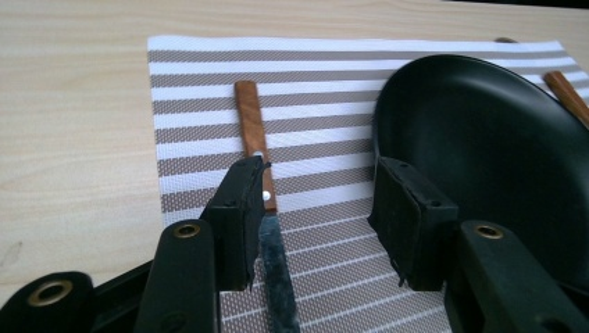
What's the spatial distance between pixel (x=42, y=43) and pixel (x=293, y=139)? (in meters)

The distance is about 0.181 m.

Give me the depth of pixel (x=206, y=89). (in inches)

It's about 8.4 in away.

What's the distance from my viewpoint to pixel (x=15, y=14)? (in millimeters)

It's about 207 mm away.

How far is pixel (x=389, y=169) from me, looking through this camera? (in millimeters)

Approximately 92 mm.

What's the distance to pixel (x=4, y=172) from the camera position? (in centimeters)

It's 16.0 cm away.

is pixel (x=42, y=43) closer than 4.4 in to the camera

no

